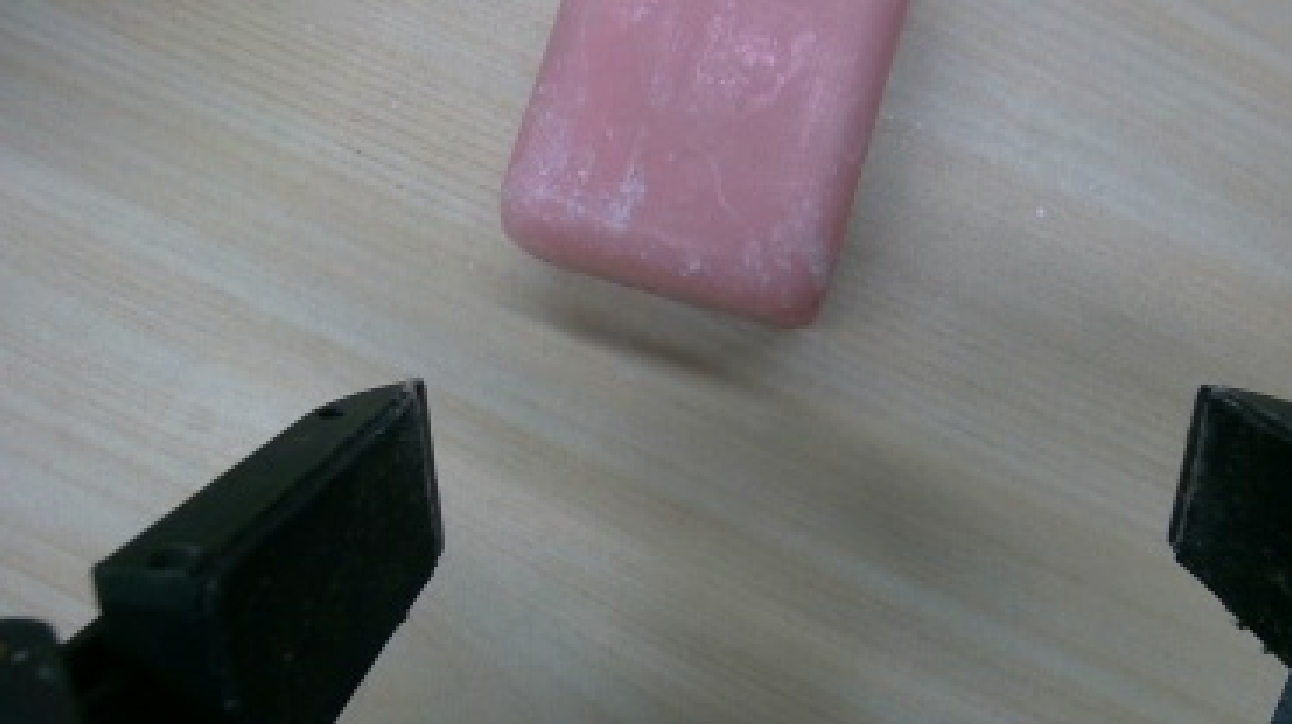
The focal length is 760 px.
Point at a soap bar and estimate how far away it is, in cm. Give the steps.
Pixel: (681, 187)
Endpoints: (549, 49), (865, 139)
Span in pixels = sqrt((865 - 549)^2 + (139 - 49)^2) = 329 px
Physical span: about 5.0 cm
Distance from the camera = focal length * physical span / span in pixels = 760 * 5.0 / 329 = 11.6 cm
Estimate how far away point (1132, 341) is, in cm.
14.2
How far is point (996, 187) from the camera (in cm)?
14.4
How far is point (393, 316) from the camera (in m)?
0.143
